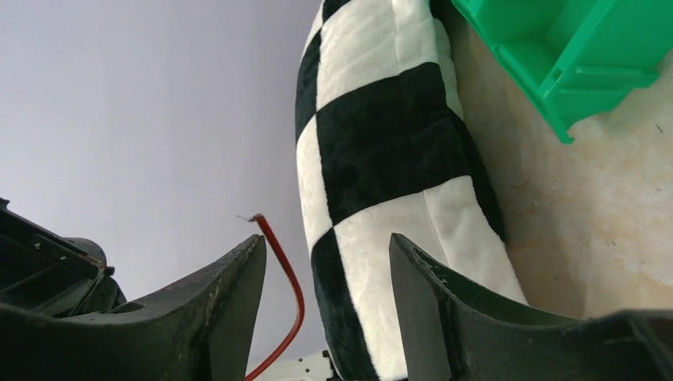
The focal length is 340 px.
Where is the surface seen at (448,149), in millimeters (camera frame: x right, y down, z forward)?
(103, -40, 317)

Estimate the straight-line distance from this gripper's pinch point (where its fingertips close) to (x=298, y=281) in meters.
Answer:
0.737

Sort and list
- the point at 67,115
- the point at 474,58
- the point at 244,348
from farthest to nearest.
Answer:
the point at 67,115 → the point at 474,58 → the point at 244,348

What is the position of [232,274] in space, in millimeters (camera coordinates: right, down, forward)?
(-30, 23, 97)

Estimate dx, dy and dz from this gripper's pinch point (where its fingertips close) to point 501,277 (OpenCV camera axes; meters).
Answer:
(0.132, 0.045, 0.115)

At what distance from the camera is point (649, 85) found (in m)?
0.225

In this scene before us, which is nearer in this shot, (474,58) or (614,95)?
(614,95)

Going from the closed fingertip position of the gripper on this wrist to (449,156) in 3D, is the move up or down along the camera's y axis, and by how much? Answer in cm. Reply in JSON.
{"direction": "up", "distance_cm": 5.4}

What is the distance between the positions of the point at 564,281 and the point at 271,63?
68.7cm

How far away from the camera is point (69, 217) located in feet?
2.375

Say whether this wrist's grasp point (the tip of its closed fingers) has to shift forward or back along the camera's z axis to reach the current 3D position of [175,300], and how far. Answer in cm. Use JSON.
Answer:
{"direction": "back", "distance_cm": 7.2}

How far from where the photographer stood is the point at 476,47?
0.413 meters

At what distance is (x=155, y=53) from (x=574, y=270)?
803 mm

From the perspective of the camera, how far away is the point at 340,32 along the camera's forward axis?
43.8 centimetres

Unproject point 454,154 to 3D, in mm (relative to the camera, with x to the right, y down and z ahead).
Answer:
(108, -35, 314)

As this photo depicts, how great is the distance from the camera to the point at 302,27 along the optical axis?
76.6 cm

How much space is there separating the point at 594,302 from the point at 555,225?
68 mm

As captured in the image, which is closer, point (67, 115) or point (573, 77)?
point (573, 77)

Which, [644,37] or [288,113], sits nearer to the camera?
[644,37]

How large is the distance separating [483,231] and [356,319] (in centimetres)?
14.1

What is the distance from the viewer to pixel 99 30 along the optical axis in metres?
0.685

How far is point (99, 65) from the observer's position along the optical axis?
0.694 meters

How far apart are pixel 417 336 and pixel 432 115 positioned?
285 millimetres

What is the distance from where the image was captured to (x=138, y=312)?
2.68 inches

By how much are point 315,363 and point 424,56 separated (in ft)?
1.571

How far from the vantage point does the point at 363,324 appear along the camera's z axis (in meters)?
0.317

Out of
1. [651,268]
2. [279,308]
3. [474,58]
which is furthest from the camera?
[279,308]
